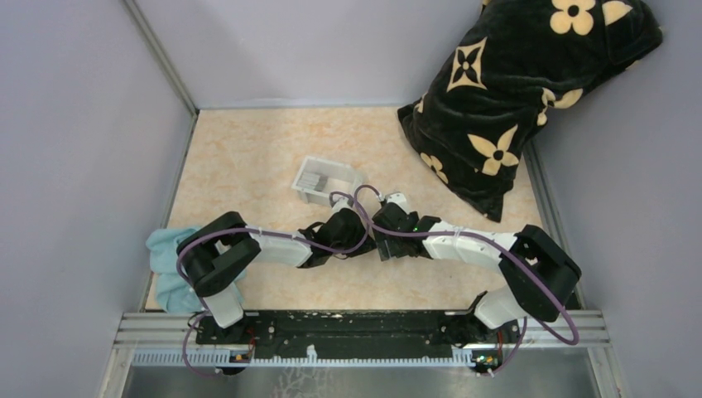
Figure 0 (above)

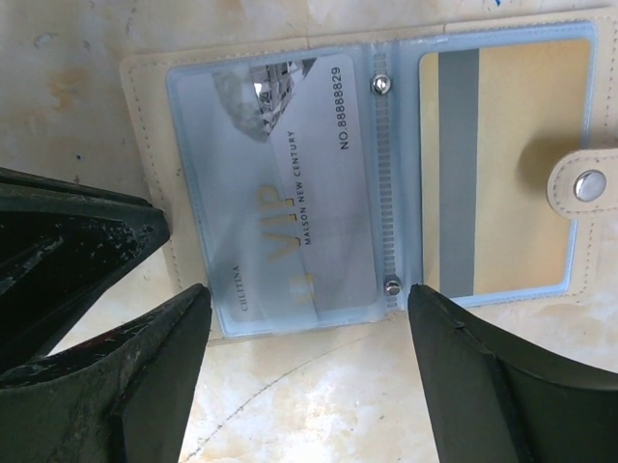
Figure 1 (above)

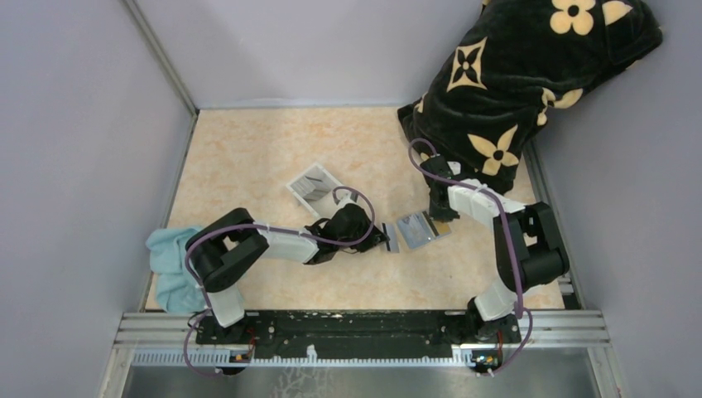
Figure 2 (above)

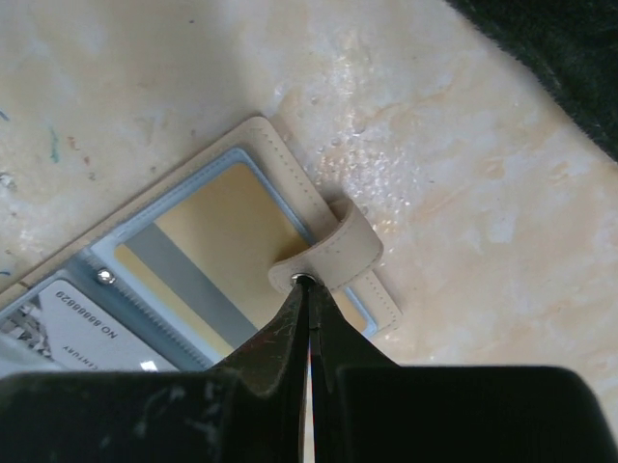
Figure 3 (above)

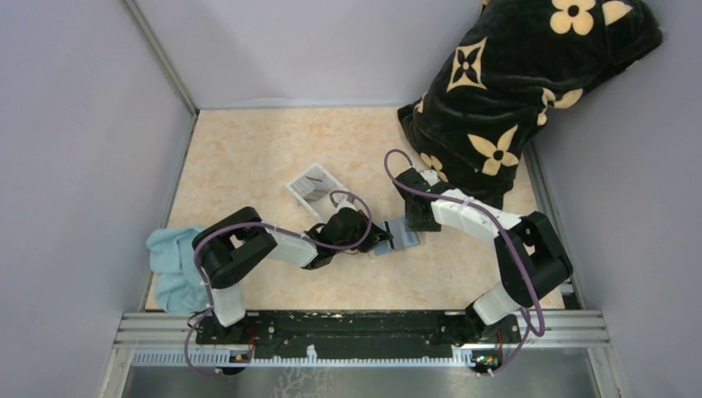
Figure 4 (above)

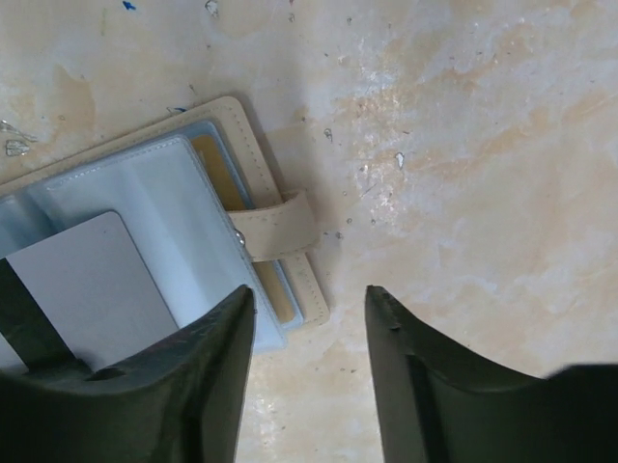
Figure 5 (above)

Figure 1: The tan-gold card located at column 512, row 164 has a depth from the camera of 0.146 m.
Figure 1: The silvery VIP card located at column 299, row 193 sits 0.147 m from the camera.
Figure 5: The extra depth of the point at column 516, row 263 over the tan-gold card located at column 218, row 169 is 0.032 m.
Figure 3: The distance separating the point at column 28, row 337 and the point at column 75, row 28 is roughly 0.106 m.
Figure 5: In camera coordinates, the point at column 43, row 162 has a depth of 0.151 m.
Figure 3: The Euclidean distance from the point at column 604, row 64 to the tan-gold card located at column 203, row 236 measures 0.142 m.
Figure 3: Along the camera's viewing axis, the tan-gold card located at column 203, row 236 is 0.143 m out.
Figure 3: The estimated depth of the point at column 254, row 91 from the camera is 0.132 m.
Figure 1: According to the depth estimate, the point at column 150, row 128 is 0.141 m from the camera.
